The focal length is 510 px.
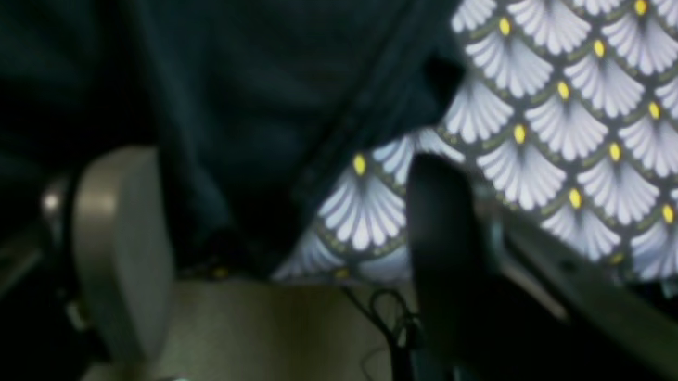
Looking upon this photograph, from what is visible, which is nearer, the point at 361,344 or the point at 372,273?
the point at 372,273

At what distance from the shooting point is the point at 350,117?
137mm

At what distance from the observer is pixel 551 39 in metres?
0.193

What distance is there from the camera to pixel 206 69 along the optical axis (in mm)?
130

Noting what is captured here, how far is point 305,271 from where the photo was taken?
150 millimetres

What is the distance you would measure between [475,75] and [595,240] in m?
0.069

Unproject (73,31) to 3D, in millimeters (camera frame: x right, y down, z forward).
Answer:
(-63, -38, 118)

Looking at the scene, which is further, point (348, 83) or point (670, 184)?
point (670, 184)

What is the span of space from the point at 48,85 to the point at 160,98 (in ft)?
0.086

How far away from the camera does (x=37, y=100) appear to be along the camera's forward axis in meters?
0.115

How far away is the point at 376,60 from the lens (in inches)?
5.48

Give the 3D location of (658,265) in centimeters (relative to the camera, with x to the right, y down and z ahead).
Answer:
(11.2, 2.7, 19.0)

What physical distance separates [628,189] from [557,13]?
2.68 inches

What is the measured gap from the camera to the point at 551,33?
0.637ft

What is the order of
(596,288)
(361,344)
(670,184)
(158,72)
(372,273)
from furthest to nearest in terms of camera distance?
(361,344)
(670,184)
(372,273)
(158,72)
(596,288)

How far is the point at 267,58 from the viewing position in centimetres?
13.5

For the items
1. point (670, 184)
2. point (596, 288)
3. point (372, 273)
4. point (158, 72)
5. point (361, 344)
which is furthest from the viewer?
point (361, 344)

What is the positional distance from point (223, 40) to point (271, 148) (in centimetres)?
3.0

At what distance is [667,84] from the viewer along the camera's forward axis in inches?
8.14

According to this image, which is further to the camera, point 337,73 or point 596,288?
point 337,73

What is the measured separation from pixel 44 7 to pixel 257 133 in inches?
2.27

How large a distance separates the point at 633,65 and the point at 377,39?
0.384 ft

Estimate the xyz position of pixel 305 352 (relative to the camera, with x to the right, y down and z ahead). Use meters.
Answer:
(-0.058, 0.275, 0.842)
